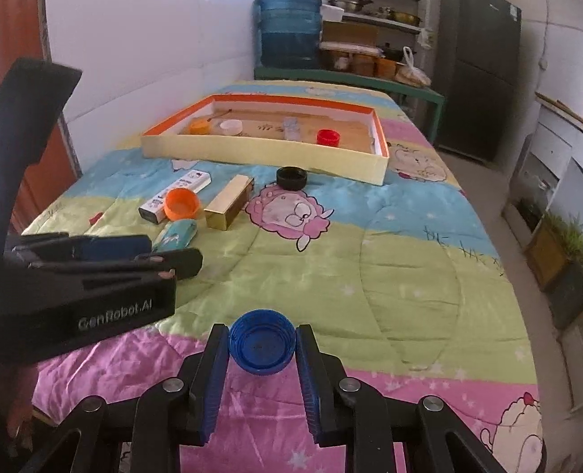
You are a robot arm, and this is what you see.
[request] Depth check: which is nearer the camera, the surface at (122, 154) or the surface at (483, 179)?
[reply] the surface at (122, 154)
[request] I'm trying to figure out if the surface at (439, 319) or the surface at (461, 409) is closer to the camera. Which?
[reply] the surface at (461, 409)
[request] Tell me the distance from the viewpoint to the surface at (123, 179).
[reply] about 27.9 cm
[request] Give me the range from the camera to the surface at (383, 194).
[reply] about 27.3 cm
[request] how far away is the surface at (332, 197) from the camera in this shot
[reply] about 25.9 cm
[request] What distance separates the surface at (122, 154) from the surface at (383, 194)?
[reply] about 35.2 cm
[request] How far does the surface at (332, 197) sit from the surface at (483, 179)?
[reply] about 199.8 cm
